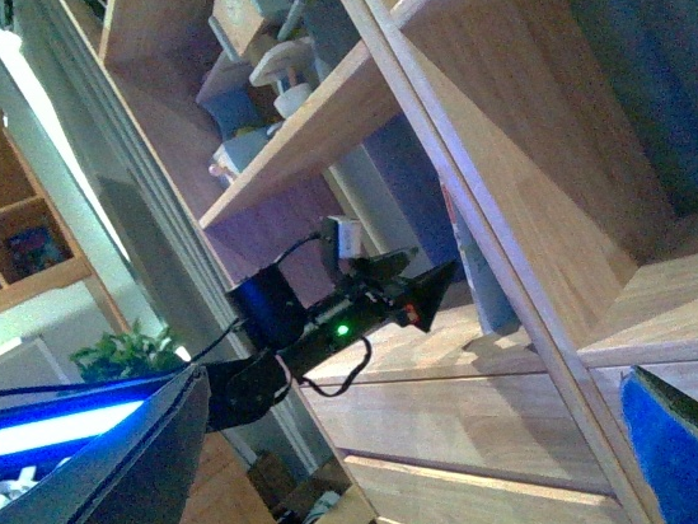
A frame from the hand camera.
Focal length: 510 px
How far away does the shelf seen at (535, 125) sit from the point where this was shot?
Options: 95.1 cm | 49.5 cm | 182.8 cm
49.5 cm
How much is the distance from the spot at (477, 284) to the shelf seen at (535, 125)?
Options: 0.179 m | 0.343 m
0.179 m
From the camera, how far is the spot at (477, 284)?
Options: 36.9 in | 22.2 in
22.2 in
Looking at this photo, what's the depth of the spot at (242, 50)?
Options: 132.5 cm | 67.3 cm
67.3 cm
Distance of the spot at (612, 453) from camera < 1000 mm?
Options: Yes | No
Yes
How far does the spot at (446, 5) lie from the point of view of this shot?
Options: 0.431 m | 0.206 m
0.431 m
